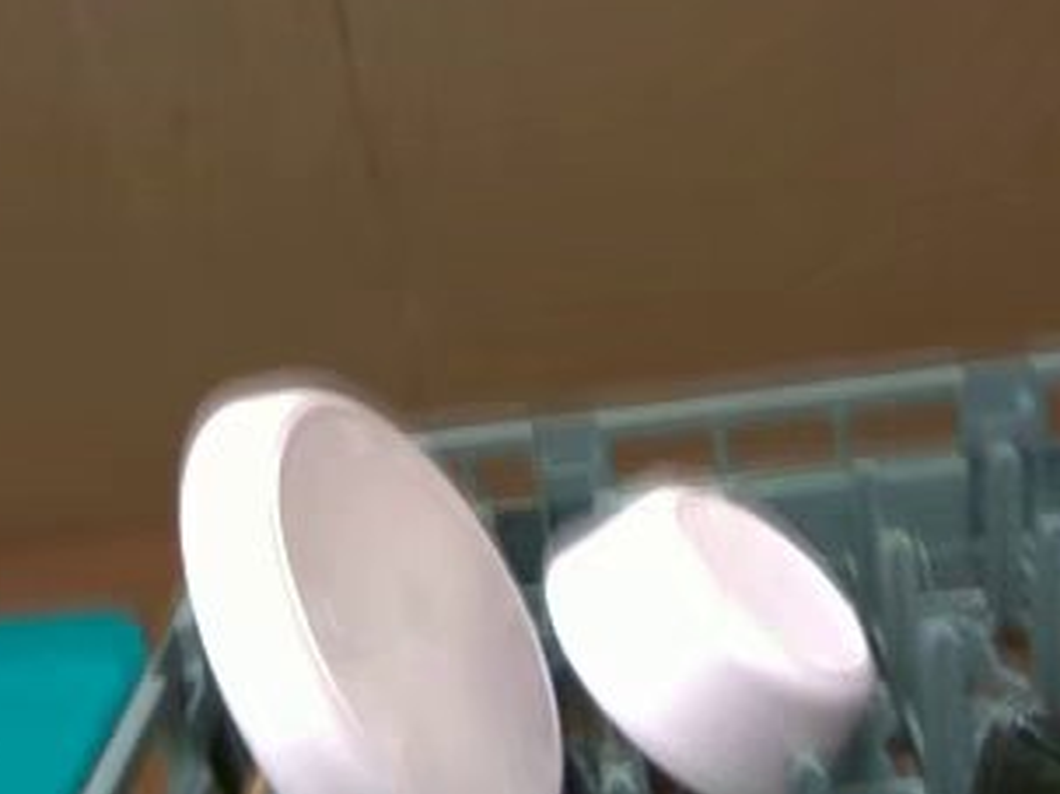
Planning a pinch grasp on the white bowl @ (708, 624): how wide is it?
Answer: About 10.5 cm across.
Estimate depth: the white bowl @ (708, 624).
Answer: It's 35.5 cm away.
